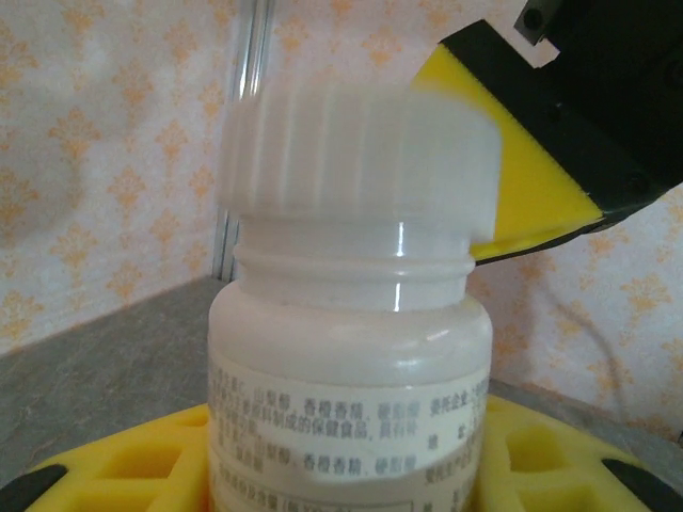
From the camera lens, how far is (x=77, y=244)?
0.479m

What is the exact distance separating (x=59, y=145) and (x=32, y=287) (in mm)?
152

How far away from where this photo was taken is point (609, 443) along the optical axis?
0.485 m

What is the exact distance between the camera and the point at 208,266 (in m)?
0.729

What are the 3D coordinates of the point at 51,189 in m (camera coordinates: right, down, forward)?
(-0.295, -0.070, 0.431)

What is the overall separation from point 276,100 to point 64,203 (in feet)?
1.591

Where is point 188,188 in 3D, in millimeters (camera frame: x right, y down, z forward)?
(-222, -103, 628)

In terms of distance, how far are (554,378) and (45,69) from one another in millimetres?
723

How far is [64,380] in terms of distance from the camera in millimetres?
407

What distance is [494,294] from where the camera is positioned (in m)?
0.612

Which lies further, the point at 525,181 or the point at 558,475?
the point at 525,181

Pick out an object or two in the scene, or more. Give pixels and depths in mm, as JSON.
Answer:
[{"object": "white pill bottle", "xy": [351, 352], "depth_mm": 55}, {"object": "ribbed white cap", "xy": [356, 149], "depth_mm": 56}]

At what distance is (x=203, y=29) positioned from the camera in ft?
1.842

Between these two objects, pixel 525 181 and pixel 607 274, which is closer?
pixel 525 181

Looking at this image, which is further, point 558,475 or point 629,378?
point 629,378

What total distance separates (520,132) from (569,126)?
0.013m

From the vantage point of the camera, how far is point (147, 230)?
57.6cm

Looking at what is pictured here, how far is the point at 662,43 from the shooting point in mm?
88
